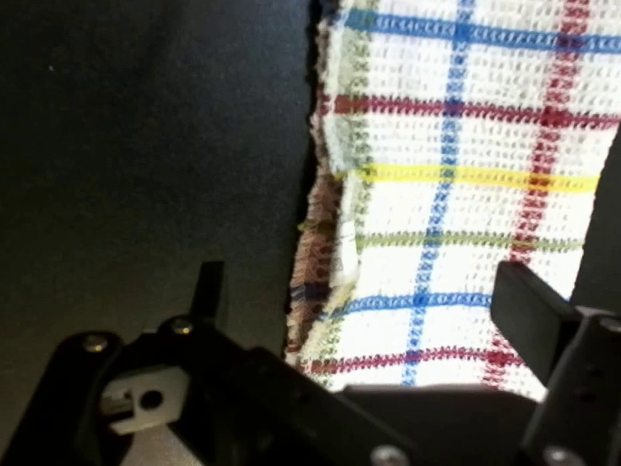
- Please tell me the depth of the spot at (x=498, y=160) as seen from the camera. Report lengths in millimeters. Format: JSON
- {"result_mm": 219}
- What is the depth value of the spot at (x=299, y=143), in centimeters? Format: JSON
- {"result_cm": 19.5}
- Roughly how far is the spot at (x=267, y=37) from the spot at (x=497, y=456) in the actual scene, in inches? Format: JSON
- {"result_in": 6.0}
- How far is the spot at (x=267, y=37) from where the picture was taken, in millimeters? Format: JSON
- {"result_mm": 180}
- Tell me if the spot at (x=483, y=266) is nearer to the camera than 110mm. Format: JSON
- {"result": false}
